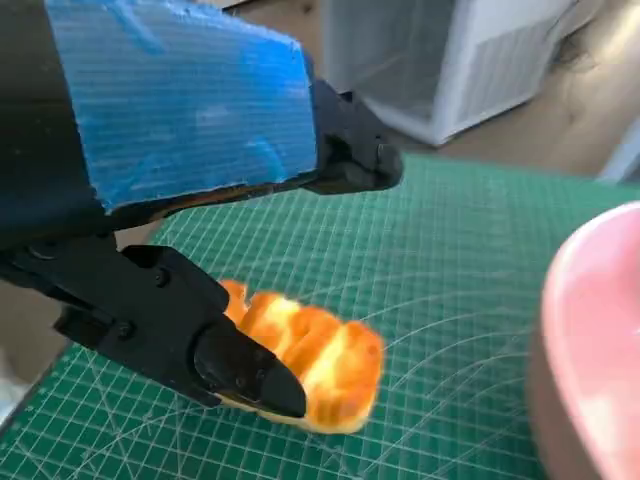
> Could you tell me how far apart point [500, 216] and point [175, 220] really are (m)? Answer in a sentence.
Taking depth into account, point [500, 216] and point [175, 220] are 0.265 m apart.
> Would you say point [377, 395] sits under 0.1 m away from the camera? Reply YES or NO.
NO
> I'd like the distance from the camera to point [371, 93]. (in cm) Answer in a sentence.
In this image, the depth of point [371, 93] is roughly 166.5 cm.
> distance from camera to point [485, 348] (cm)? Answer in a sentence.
Point [485, 348] sits 23.8 cm from the camera.
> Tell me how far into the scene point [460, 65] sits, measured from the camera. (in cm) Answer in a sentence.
The camera is separated from point [460, 65] by 128.3 cm.
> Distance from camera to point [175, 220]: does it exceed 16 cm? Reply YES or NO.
YES
